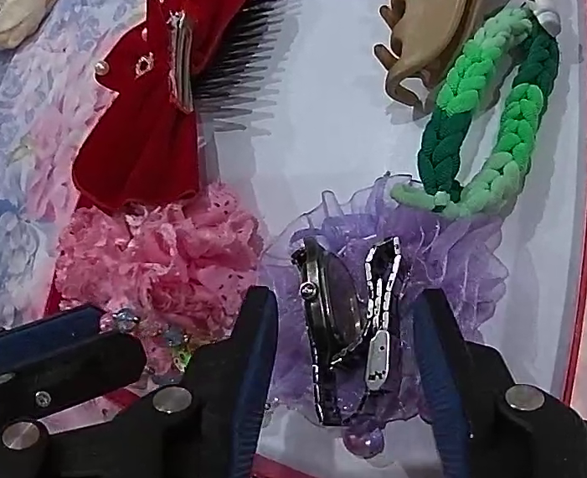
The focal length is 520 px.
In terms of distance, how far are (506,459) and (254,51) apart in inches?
8.10

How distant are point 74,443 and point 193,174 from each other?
12.4 centimetres

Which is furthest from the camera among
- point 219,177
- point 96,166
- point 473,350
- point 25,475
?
point 219,177

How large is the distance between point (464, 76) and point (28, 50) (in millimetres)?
440

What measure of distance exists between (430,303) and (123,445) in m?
0.071

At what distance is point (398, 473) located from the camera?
0.142 meters

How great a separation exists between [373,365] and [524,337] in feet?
0.152

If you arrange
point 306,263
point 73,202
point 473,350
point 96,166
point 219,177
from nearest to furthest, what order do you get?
point 473,350 < point 306,263 < point 96,166 < point 219,177 < point 73,202

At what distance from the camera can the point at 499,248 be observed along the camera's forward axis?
5.77 inches

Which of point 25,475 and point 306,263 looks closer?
point 25,475

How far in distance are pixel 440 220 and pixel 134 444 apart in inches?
3.85

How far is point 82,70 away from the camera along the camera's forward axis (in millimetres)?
339

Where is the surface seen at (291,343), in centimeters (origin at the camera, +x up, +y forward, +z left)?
(-3.1, 15.3, 0.1)

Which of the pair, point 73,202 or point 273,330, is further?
point 73,202

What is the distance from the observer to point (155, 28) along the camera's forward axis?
22.5 cm

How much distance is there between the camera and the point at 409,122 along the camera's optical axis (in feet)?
0.583

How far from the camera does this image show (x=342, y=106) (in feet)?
0.647

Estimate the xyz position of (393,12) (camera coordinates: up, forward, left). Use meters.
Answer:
(0.079, 0.166, -0.035)

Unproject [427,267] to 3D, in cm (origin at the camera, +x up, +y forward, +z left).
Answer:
(-0.8, 13.3, -3.5)

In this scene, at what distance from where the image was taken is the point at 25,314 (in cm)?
28.1

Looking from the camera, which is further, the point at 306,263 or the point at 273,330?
the point at 306,263

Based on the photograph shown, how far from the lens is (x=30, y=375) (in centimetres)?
13.8

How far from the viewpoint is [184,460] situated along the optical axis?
75 millimetres
